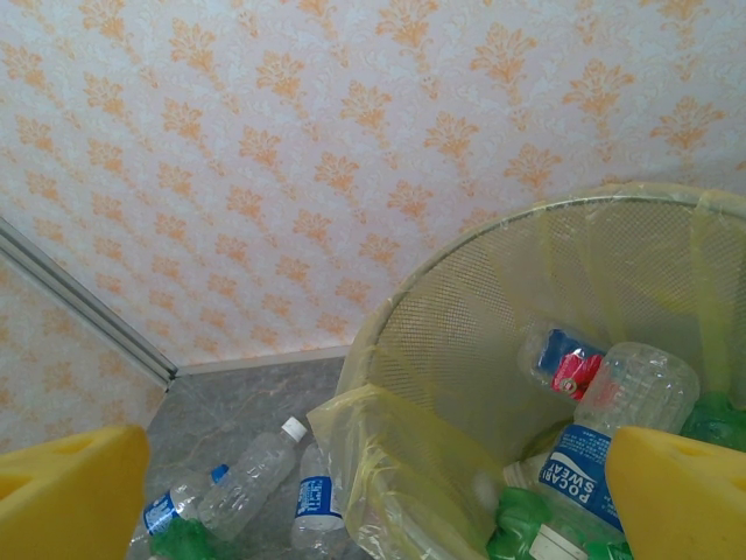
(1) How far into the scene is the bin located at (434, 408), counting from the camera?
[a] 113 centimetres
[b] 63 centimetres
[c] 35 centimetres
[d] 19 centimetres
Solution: [c]
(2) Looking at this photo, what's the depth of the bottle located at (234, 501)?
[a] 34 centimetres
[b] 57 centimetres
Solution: [b]
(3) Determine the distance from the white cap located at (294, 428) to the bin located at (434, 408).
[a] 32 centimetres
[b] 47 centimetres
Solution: [a]
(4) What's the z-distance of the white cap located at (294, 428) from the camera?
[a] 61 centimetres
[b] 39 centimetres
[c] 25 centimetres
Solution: [a]
